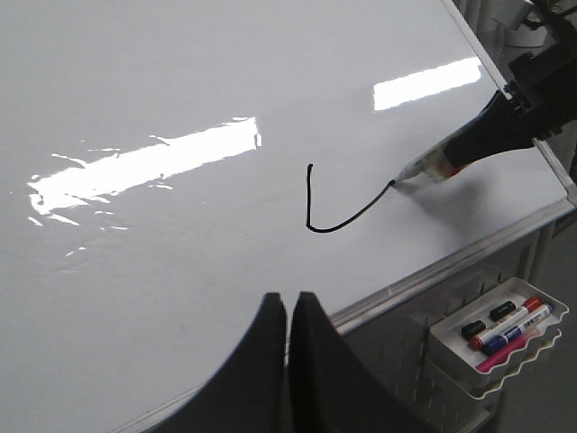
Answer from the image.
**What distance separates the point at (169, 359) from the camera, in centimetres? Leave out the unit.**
32.7

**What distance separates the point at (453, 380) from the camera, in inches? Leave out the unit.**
22.0

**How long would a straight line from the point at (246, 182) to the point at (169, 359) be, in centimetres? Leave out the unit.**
16.2

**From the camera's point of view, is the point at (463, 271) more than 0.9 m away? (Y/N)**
N.

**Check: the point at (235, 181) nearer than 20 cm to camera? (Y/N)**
N.

